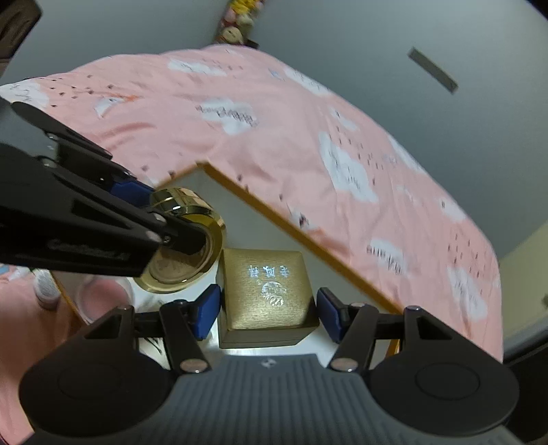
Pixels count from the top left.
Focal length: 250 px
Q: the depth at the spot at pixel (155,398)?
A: approx. 1.7 in
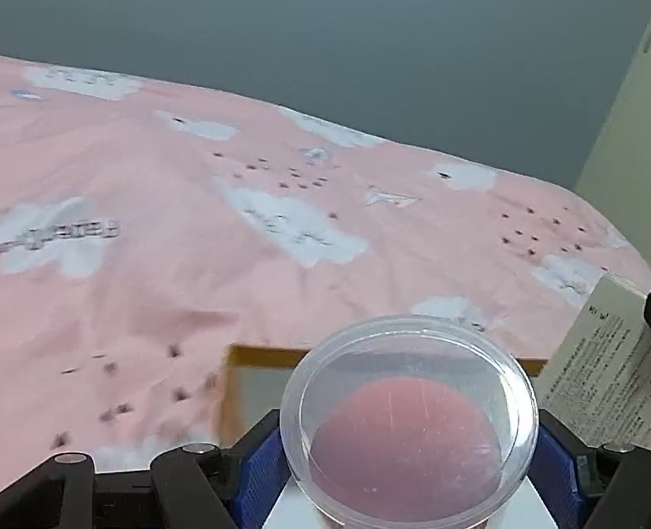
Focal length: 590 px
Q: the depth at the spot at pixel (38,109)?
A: approx. 31.8 in
